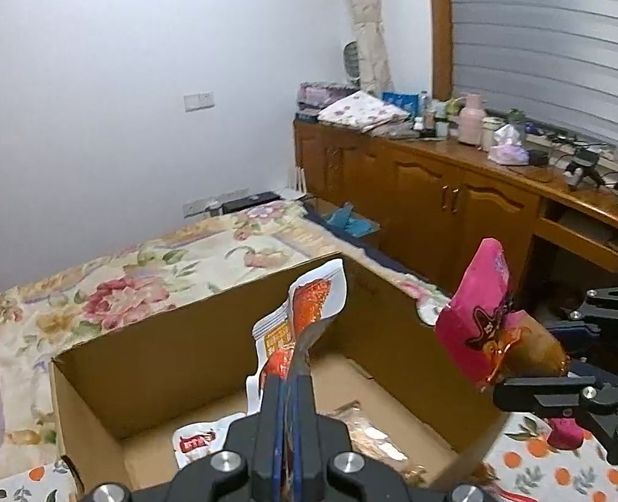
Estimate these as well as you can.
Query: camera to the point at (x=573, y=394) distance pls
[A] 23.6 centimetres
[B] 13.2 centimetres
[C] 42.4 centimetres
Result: B
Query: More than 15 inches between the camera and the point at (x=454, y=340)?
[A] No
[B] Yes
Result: A
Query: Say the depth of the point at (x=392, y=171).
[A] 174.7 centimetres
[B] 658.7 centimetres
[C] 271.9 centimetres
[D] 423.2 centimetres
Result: A
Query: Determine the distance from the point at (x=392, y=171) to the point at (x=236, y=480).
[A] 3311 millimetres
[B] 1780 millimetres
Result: B
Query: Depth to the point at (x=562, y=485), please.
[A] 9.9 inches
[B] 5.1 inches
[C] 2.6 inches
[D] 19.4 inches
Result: A
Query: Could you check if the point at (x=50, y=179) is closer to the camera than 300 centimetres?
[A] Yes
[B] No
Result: A
